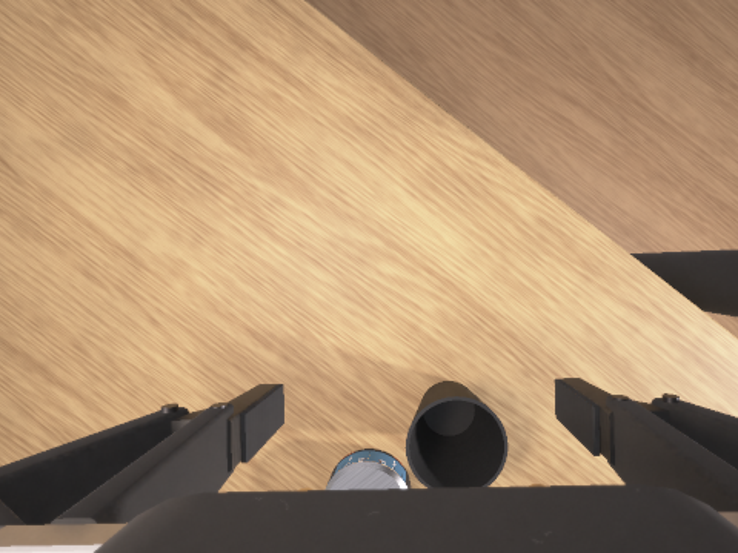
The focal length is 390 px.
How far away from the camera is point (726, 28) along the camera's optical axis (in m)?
0.979

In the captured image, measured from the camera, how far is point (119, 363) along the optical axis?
1.439 ft

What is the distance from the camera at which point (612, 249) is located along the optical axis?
14.56 inches

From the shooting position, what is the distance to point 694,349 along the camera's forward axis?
36.3cm

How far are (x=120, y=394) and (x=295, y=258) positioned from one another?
23.1 centimetres

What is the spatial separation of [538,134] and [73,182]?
1042mm

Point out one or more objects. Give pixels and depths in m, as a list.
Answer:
- cup (455, 440): 0.385 m

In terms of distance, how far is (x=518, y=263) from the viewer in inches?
15.06

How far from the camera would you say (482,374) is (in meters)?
0.391

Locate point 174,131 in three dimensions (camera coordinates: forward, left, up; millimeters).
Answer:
(422, 193, 147)

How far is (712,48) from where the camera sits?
3.235ft

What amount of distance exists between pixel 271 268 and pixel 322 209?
0.079 meters

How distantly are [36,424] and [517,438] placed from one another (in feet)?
1.643

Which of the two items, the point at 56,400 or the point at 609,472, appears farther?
the point at 56,400

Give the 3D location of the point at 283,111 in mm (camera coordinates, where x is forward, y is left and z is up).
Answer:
(407, 83, 166)

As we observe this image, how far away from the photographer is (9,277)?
17.69 inches
